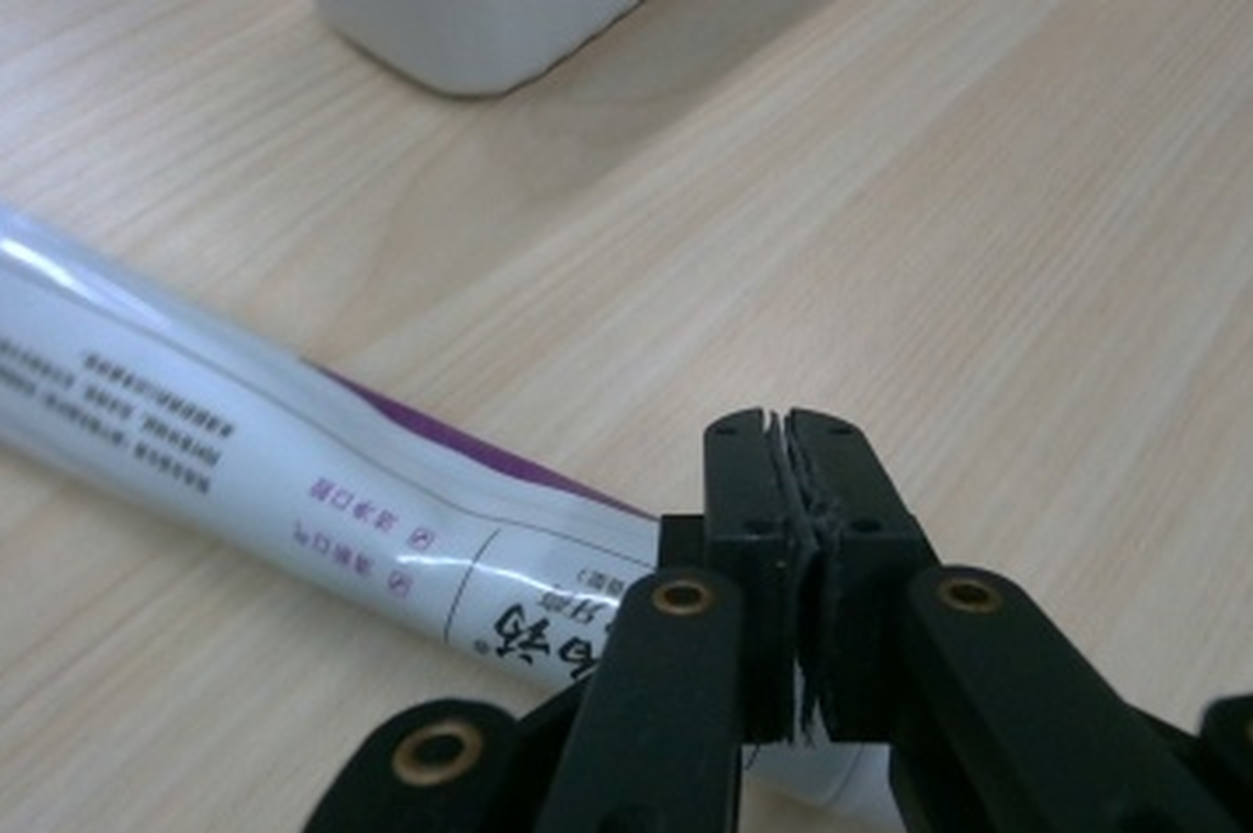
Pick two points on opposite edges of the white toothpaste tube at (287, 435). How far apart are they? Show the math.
True span ≈ 3.2 cm
Edges: (235, 543), (319, 370)
Span in pixels = √((319 − 235)² + (543 − 370)²) = 192 px
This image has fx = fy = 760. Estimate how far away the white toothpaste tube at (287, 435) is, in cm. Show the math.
Depth = focal length × true span ÷ span in pixels = 760 × 3.2 ÷ 192 = 12.7 cm
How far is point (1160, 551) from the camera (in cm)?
14.0
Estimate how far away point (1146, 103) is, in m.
0.20
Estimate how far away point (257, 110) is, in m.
0.18
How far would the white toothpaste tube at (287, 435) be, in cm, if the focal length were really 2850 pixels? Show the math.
Depth = focal length × true span ÷ span in pixels = 2850 × 3.2 ÷ 192 = 47.5 cm
